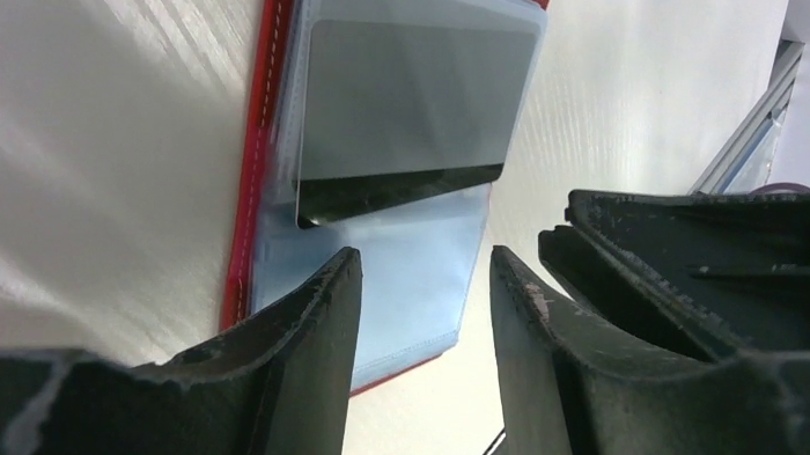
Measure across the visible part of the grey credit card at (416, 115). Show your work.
Actual size ≈ 5.2 cm
Opposite edges: (412, 199), (422, 27)
Size in the image = √((422 − 412)² + (199 − 27)²) = 172 px
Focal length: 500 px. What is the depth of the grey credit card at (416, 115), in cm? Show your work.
Depth = focal length × actual size / size in the image = 500 × 5.2 / 172 = 15.1 cm
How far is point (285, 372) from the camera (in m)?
0.067
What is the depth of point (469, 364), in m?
0.251
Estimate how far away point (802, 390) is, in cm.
3.1
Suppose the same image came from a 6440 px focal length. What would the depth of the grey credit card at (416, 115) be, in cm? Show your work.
Depth = focal length × actual size / size in the image = 6440 × 5.2 / 172 = 194.7 cm
